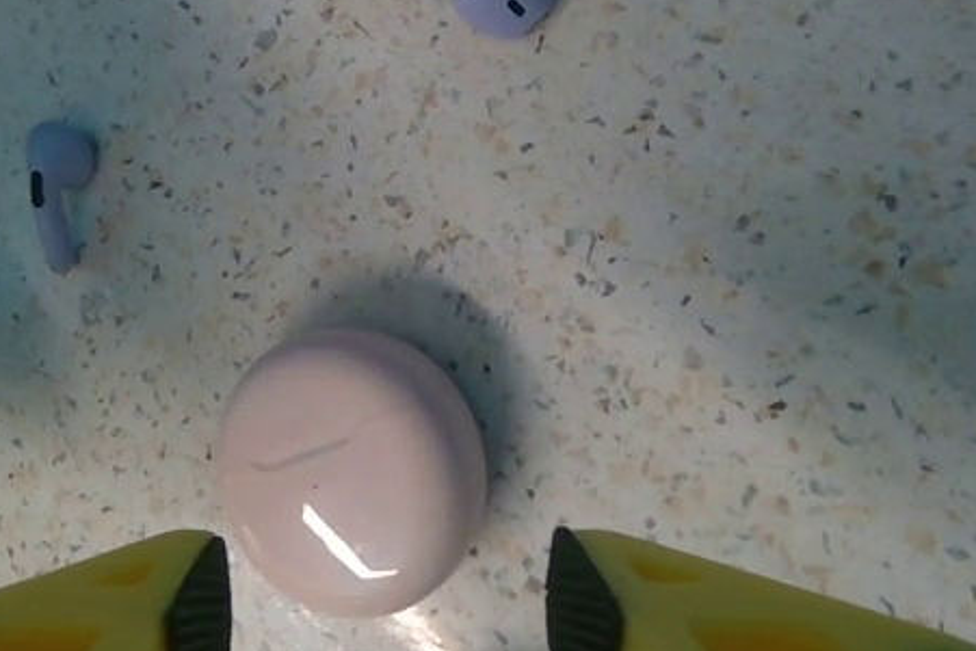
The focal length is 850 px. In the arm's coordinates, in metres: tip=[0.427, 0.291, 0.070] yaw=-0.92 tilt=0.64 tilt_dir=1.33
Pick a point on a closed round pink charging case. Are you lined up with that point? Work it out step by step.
Closed round pink charging case: pixel (351, 470)
Spot straight below the gripper: (528, 462)
Offset right in the picture ≈ -0.024 m
Offset up in the picture ≈ 0.000 m
Picture right, in the arm's axes = (cos(yaw), sin(yaw)) = (cos(-0.92), sin(-0.92)) = (0.606, -0.796)
Picture up, in the arm's axes = (-sin(yaw), cos(yaw)) = (0.796, 0.606)
Move = offset right × picture right + offset up × picture up = -0.024 × (0.606, -0.796) + 0.000 × (0.796, 0.606) = (-0.015, 0.019) m
New position = tip + move = (0.427, 0.291) + (-0.015, 0.019) = (0.412, 0.310) m
Length of the move = √((-0.015)² + 0.019²) = 0.024 m
Lined up (within 0.02 m)? 0.024 ≥ 0.02, so no
